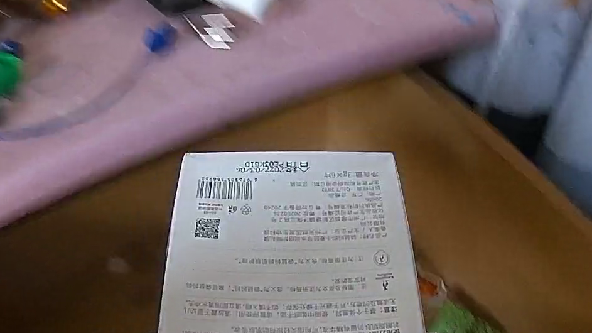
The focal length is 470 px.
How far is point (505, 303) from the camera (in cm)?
32.9
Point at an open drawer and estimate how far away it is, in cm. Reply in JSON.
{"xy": [516, 199], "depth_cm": 27.8}
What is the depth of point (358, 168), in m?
0.151
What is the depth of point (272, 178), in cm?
14.8
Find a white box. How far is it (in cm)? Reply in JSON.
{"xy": [290, 311], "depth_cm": 12.7}
